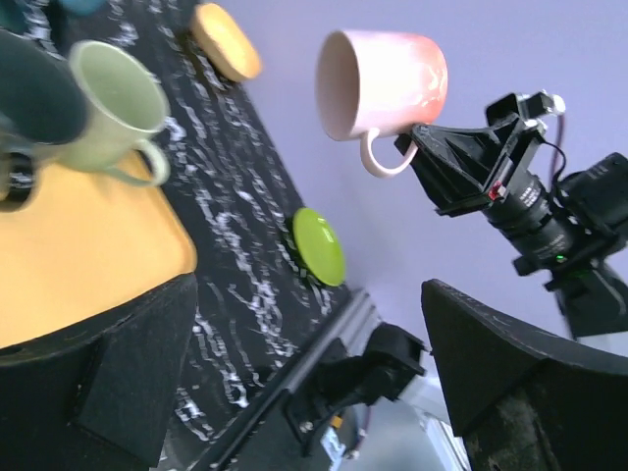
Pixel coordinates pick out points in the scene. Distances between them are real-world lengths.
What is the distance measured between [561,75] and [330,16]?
1.355 ft

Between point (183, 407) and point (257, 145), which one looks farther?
point (257, 145)

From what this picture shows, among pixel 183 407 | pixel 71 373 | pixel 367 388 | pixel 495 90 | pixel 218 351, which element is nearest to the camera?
pixel 71 373

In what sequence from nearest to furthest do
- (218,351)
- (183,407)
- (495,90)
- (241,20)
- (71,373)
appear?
(71,373) → (183,407) → (218,351) → (495,90) → (241,20)

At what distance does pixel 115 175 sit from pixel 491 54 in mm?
609

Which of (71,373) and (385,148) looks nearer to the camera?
(71,373)

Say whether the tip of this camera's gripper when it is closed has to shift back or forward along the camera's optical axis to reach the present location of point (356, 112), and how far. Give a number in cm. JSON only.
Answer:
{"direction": "forward", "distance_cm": 14.8}

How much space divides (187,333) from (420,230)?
2.164ft

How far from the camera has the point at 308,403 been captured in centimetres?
49.5

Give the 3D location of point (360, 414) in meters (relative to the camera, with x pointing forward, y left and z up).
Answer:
(0.601, -0.071, -0.277)

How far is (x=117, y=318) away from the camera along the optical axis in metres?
0.096

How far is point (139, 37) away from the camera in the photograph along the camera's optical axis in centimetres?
53.3

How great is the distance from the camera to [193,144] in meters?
0.535

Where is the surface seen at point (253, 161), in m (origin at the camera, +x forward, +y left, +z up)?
(0.656, 0.106, 0.133)

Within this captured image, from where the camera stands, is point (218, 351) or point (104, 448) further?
point (218, 351)

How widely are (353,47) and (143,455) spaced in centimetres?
28.9

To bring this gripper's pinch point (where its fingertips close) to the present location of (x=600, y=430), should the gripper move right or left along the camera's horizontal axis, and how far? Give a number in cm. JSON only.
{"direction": "right", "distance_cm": 4.7}

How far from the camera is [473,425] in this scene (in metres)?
0.102

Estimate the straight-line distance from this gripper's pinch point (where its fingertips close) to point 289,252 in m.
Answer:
0.485

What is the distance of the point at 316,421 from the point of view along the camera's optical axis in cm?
49.3

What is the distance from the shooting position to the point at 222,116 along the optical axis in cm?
63.0

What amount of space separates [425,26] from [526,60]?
177mm

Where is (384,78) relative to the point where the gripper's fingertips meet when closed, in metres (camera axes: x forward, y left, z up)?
(0.144, -0.055, 0.143)

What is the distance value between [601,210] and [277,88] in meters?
0.624

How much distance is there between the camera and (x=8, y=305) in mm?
271

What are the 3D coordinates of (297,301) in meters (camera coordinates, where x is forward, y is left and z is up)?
(0.593, 0.027, -0.097)

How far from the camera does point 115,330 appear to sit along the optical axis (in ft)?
0.292
